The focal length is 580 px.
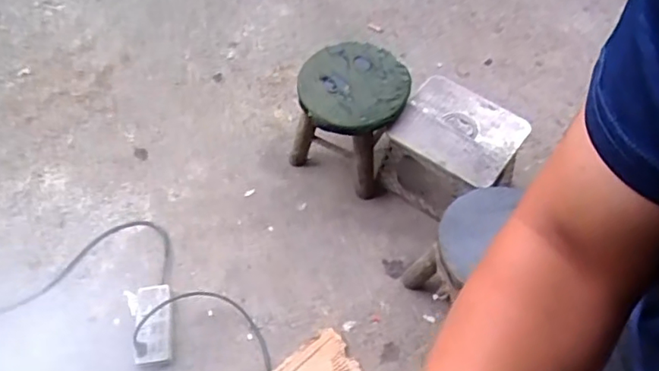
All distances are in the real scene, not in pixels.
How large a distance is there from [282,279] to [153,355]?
33.1cm

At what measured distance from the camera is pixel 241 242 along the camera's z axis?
56.79 inches

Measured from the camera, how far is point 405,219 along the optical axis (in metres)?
1.468

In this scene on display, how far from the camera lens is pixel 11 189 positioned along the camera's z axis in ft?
5.155

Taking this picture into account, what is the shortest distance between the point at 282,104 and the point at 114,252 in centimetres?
63.9

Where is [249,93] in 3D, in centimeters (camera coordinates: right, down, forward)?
(-24.5, -28.2, 176.2)

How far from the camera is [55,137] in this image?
1685 millimetres

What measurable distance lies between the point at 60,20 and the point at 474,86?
1.393 m

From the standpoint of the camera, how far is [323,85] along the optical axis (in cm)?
138.2

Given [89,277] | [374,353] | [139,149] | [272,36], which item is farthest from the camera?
[272,36]

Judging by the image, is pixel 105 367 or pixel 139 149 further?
pixel 139 149

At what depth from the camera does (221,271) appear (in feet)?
4.554

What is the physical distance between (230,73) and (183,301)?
80.7 centimetres

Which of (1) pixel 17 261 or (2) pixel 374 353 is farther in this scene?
(1) pixel 17 261

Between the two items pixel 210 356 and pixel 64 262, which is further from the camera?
pixel 64 262

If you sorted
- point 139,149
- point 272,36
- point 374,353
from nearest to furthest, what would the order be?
point 374,353 → point 139,149 → point 272,36

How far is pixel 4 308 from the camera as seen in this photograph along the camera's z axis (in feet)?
4.523

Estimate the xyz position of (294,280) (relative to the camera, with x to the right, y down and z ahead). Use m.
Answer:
(-0.085, 0.228, 1.380)

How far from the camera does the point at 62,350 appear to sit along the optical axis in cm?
134.6

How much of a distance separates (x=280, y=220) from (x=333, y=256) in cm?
17.9

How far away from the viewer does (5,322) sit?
136.5 centimetres

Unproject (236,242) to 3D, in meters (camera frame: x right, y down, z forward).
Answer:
(-0.233, 0.142, 1.445)

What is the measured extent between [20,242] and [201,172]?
1.610 feet
